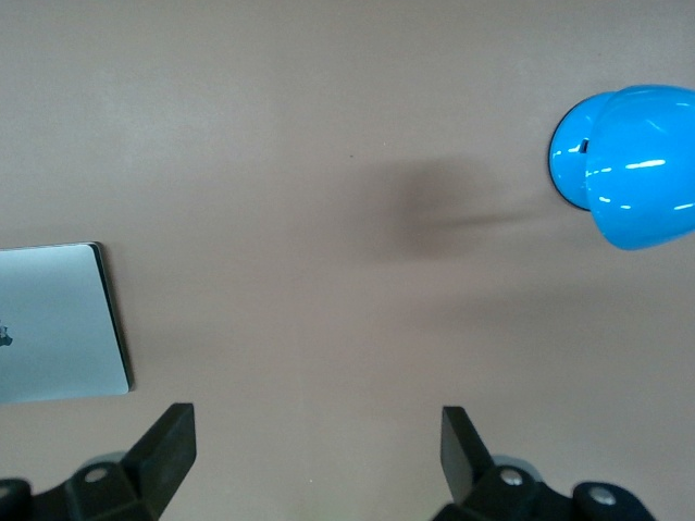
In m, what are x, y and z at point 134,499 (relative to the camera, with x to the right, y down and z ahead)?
(-0.051, 0.057, 0.099)

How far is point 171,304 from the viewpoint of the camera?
1.819 feet

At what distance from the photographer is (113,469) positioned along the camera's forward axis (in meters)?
0.11

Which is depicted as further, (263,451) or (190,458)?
(263,451)

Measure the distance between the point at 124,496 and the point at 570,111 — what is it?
0.57 m

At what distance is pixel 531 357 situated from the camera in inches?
22.63

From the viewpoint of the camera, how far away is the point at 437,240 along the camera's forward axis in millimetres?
539

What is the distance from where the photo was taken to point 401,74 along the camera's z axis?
495 mm

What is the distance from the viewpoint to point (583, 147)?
493 millimetres

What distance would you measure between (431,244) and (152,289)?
367 millimetres

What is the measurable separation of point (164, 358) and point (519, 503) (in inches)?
22.13

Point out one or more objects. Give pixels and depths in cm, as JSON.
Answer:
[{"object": "laptop", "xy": [59, 322], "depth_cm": 55.1}]

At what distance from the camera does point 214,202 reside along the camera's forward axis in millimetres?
526

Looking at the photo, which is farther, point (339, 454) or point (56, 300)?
point (339, 454)

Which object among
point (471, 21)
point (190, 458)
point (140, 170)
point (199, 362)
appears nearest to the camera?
point (190, 458)

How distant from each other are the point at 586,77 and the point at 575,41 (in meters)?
0.04

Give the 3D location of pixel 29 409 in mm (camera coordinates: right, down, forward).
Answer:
(-446, 210, 588)

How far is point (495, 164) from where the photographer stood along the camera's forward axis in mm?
519
